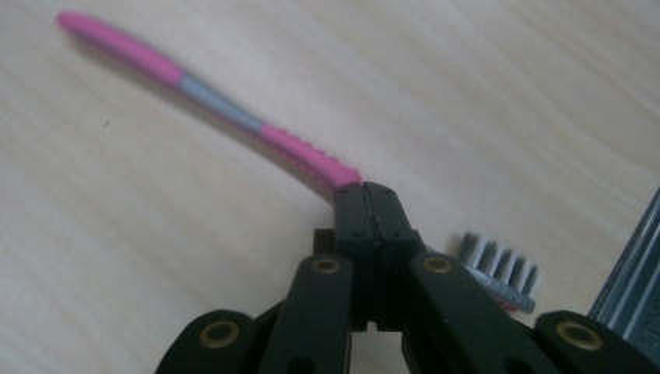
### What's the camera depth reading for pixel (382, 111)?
I'd estimate 13.2cm.

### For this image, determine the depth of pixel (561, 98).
I'd estimate 13.9cm.

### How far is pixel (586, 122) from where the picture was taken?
The depth is 13.8cm.

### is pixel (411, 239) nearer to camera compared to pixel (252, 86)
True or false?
True

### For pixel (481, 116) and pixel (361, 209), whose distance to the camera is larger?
Pixel (481, 116) is farther.

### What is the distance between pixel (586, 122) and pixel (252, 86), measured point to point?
approx 13.6cm

